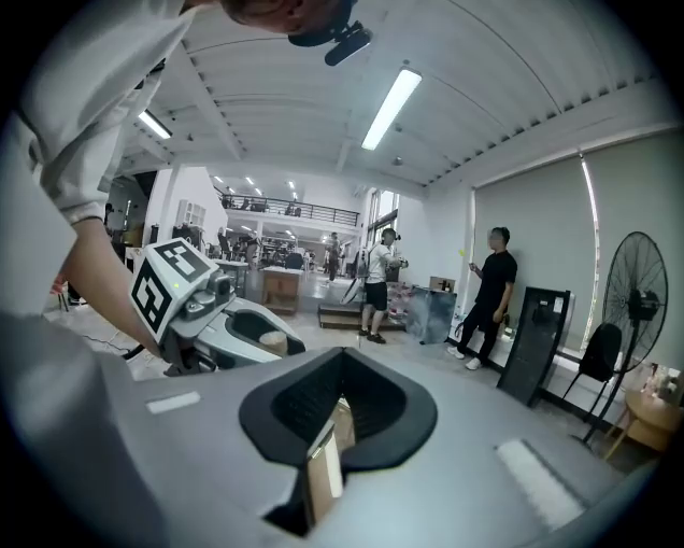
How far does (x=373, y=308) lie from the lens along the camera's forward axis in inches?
84.65

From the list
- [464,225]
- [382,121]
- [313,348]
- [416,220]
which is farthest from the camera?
[416,220]

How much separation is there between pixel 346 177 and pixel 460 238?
7.126 feet

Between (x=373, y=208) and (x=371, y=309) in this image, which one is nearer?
(x=371, y=309)

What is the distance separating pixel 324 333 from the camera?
2156 millimetres

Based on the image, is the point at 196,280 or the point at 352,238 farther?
the point at 352,238

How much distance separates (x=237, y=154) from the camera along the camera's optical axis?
2.198 metres

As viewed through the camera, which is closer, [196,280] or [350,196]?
[196,280]

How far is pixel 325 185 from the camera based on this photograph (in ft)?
12.312

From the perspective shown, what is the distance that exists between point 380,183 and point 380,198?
1304mm

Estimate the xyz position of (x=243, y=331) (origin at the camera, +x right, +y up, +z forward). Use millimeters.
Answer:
(-123, -72, 181)

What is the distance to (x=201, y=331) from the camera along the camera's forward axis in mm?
121

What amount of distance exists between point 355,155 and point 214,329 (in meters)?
3.020

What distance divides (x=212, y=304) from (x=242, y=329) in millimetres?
53

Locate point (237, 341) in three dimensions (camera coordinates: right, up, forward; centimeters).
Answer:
(-10.2, -6.7, 13.8)

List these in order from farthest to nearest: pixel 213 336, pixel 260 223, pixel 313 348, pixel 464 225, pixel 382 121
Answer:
pixel 260 223
pixel 464 225
pixel 313 348
pixel 382 121
pixel 213 336

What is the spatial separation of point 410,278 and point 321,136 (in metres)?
3.045

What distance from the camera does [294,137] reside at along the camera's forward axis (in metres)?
2.012

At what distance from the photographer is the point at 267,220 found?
3.782 metres

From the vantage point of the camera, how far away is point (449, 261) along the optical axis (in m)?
2.292

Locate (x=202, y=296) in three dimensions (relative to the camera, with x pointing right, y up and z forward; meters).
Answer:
(-0.144, -0.024, 0.139)

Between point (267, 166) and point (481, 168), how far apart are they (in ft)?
11.378

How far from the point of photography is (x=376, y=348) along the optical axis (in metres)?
1.901
